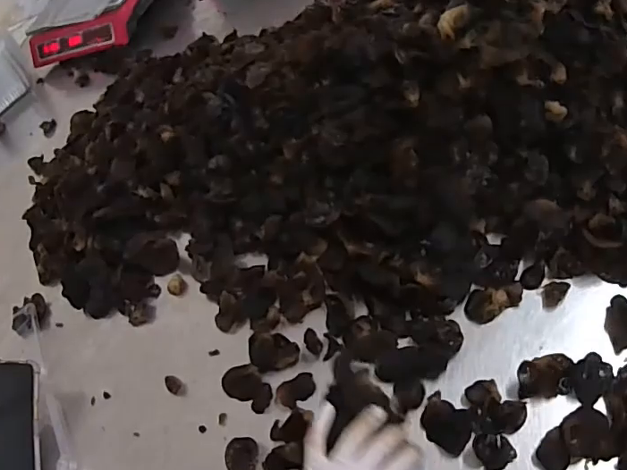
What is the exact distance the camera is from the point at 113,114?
790mm

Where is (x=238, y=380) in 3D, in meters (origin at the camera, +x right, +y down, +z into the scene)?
(-0.081, 0.145, 0.548)

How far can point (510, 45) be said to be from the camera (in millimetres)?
487

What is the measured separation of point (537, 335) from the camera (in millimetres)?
491

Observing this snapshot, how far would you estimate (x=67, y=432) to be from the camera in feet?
1.918

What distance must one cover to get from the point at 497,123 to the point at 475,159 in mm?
48

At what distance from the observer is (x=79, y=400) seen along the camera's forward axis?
1.979ft

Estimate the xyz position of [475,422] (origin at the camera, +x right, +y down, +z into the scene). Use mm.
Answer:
(137, 164, 444)

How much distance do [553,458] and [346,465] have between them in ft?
0.595

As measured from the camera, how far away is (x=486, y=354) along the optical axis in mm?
496

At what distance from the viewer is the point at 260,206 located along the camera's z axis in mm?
640

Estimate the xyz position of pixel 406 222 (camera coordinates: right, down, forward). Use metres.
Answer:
(0.095, -0.013, 0.559)

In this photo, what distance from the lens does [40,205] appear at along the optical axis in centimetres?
84.5

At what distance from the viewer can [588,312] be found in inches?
19.24
